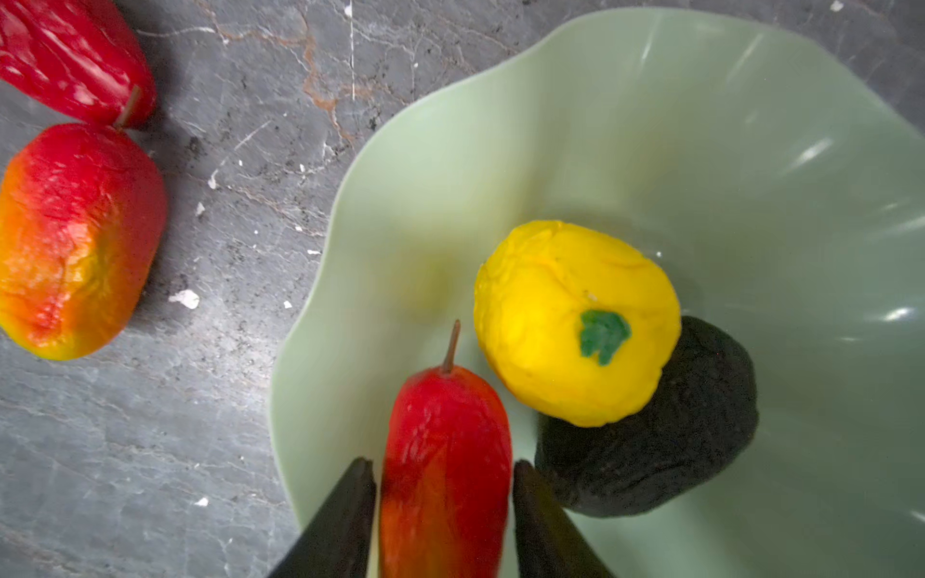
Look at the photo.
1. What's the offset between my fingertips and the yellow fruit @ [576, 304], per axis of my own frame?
right: 39 mm, then up: 39 mm, then forward: 23 mm
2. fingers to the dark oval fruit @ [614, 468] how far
63 mm
